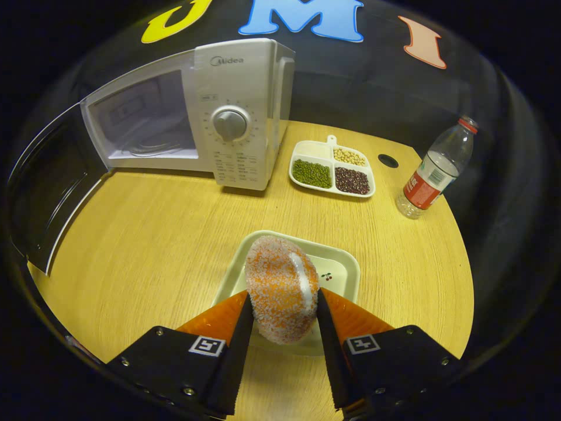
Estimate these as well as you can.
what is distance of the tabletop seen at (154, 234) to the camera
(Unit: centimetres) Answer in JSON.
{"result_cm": 22.9}
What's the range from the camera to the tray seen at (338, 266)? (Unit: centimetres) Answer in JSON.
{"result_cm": 21.7}
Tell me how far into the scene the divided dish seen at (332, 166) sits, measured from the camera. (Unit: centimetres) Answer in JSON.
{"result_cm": 32.5}
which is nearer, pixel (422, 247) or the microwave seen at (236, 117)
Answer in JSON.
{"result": "microwave seen at (236, 117)"}
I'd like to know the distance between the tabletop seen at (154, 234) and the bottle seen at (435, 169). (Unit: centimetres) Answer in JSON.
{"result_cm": 42.2}
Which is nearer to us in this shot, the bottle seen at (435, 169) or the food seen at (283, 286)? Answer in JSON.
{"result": "food"}
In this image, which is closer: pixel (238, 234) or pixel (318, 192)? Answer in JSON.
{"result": "pixel (238, 234)"}
